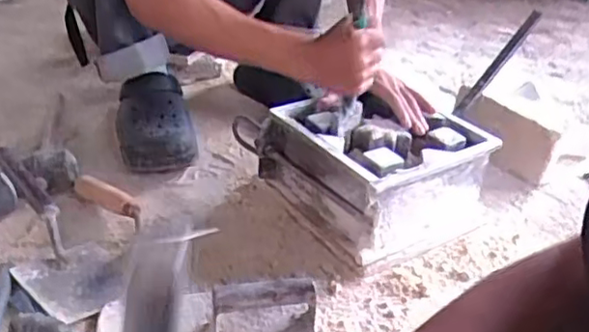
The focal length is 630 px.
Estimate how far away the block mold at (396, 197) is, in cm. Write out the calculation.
Edges: (257, 141), (486, 163)
Actual size ≈ 32.8 cm
Size in the image = √((486 - 257)² + (163 - 141)²) = 230 px
Distance = focal length · actual size / size in the image = 630 · 32.8 / 230 = 89.8 cm
